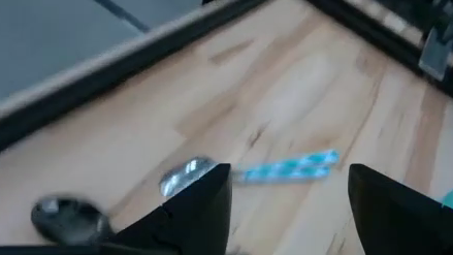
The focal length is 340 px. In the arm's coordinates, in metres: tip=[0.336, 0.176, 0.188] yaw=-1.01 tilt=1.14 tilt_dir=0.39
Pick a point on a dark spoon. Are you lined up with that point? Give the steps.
Dark spoon: pixel (72, 219)
Where the gripper would land if lowered vertically: below the image
Error right in the image ≈ -0.092 m
Error up in the image ≈ 0.052 m
Image right, in the arm's axes = (cos(yaw), sin(yaw)) = (cos(-1.01), sin(-1.01)) = (0.532, -0.847)
Image up, in the arm's axes = (-sin(yaw), cos(yaw)) = (0.847, 0.532)
Move = error right · image right + error up · image up = -0.092 · (0.532, -0.847) + 0.052 · (0.847, 0.532) = (-0.005, 0.106) m
Goal = tip + move = (0.336, 0.176) + (-0.005, 0.106) = (0.331, 0.282) m
Length of the move = √((-0.005)² + 0.106²) = 0.106 m
Lined up (within 0.02 m)? 0.106 ≥ 0.02, so no
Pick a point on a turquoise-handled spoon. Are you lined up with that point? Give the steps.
Turquoise-handled spoon: pixel (272, 171)
Where the gripper would land if lowered vertically: below the image
Error right in the image ≈ 0.068 m
Error up in the image ≈ 0.139 m
Image right, in the arm's axes = (cos(yaw), sin(yaw)) = (cos(-1.01), sin(-1.01)) = (0.532, -0.847)
Image up, in the arm's axes = (-sin(yaw), cos(yaw)) = (0.847, 0.532)
Move = error right · image right + error up · image up = 0.068 · (0.532, -0.847) + 0.139 · (0.847, 0.532) = (0.154, 0.016) m
Goal = tip + move = (0.336, 0.176) + (0.154, 0.016) = (0.490, 0.192) m
Length of the move = √(0.154² + 0.016²) = 0.155 m
Lined up (within 0.02 m)? 0.155 ≥ 0.02, so no
